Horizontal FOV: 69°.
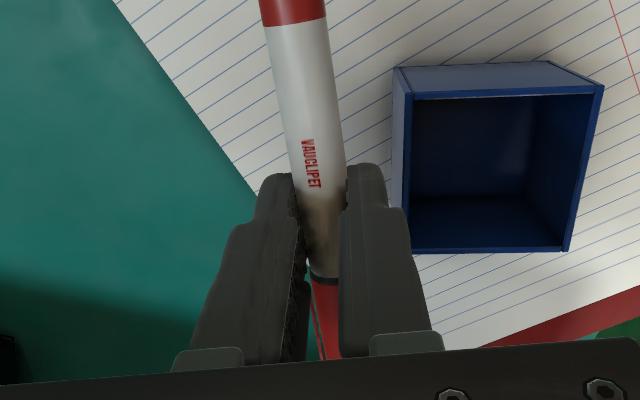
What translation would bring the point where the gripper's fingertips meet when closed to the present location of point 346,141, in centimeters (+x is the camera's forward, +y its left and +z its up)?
(7.6, -1.1, 3.1)

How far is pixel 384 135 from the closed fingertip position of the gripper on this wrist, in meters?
0.086

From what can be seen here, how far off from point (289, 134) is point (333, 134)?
12 millimetres

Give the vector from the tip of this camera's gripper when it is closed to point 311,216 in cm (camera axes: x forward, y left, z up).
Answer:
(-1.2, 0.5, -0.3)

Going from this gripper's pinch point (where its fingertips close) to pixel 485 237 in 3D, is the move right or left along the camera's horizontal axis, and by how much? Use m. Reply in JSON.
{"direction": "right", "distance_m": 0.070}

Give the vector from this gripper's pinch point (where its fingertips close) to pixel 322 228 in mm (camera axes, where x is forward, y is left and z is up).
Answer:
(-12, 1, -7)

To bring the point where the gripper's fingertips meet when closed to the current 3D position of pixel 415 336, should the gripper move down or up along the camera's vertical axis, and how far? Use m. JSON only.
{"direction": "down", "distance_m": 0.021}

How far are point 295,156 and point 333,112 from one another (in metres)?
0.017

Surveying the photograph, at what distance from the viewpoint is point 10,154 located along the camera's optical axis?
0.251m

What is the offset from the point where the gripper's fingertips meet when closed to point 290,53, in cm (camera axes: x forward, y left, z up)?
(-3.4, 1.0, 3.9)

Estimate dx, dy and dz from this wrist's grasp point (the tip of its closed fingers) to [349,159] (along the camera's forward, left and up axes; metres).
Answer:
(0.080, -0.013, 0.022)

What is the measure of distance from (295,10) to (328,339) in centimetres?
10.8

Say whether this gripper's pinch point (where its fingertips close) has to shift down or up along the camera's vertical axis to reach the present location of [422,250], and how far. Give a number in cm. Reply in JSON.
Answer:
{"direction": "down", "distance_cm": 2.0}

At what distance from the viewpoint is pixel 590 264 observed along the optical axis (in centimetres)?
25.5

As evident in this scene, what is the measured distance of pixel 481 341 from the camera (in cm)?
28.3

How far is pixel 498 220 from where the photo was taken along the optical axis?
0.216m

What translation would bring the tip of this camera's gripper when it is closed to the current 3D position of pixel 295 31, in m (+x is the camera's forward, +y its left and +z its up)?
(-0.037, 0.008, 0.044)

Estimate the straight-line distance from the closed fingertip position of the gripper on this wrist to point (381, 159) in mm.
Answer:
87

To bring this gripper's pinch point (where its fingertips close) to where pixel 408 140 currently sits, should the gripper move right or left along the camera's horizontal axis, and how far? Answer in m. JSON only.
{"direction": "right", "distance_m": 0.031}

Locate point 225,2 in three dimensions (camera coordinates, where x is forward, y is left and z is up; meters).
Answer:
(0.204, 0.041, 0.087)
